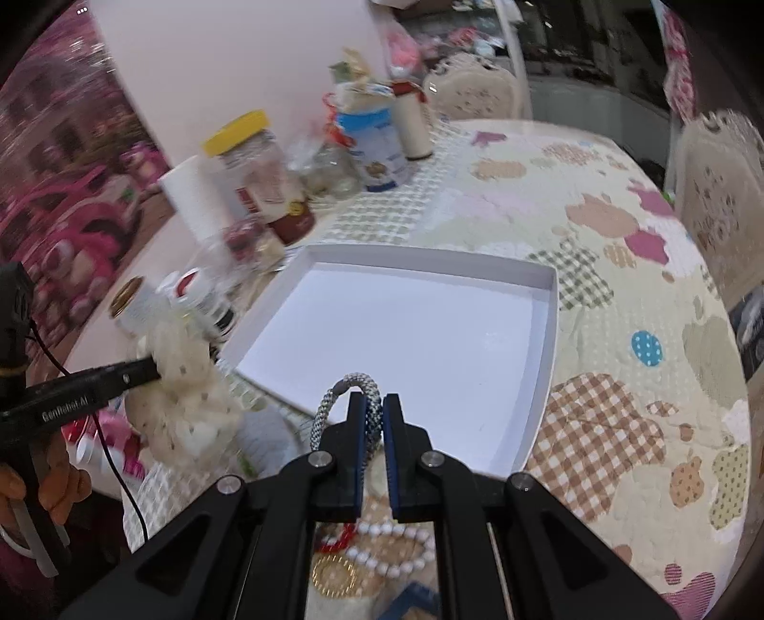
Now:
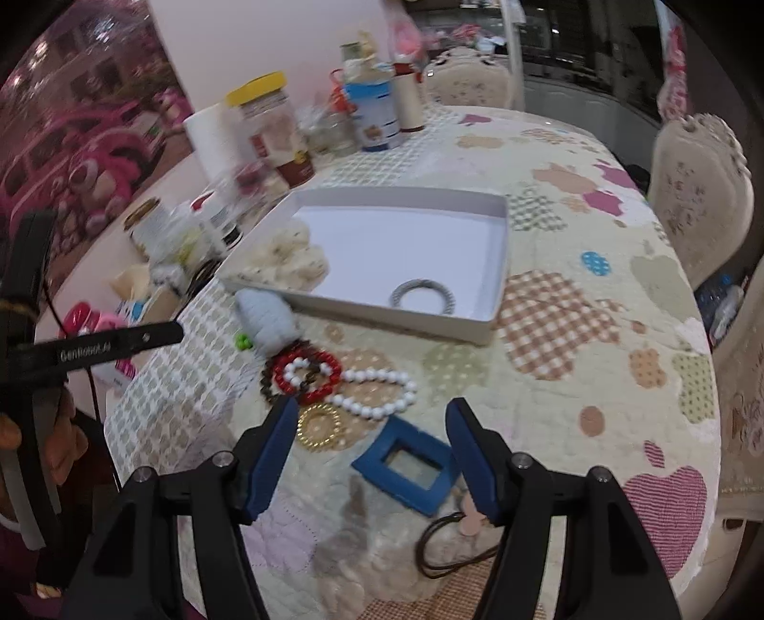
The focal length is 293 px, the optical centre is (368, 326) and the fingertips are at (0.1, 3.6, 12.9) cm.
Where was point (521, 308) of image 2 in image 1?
[563, 434]
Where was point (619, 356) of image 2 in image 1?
[661, 477]
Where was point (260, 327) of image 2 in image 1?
[264, 469]
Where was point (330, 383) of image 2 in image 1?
[344, 533]
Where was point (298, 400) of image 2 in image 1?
[313, 547]
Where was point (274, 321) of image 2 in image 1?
[280, 459]
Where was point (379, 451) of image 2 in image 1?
[394, 617]
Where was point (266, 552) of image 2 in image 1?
out of view
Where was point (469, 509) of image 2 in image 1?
out of view
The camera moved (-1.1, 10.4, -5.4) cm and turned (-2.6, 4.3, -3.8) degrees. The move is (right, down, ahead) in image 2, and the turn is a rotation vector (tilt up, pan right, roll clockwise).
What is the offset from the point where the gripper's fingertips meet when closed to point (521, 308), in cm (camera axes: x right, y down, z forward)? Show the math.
Same point in image 1: (563, 434)
Lens distortion: too large to triangulate
Depth ≈ 25.0 cm
Right of the camera ≈ 14.5 cm
Down from the camera ≈ -1.7 cm
From the fingertips = (right, down, depth) − fingertips = (14.5, -1.7, 25.0) − (0.1, 3.6, 12.9) = (14.4, -5.3, 12.1) cm
Between the fingers? no
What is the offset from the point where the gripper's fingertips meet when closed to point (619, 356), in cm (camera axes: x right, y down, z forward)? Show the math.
Same point in image 1: (661, 477)
Lens distortion: too large to triangulate
Depth ≈ 19.3 cm
Right of the camera ≈ 23.0 cm
Down from the camera ≈ 2.7 cm
From the fingertips = (right, down, depth) − fingertips = (23.0, 2.7, 19.3) − (0.1, 3.6, 12.9) = (22.9, -0.9, 6.4) cm
Between the fingers? no
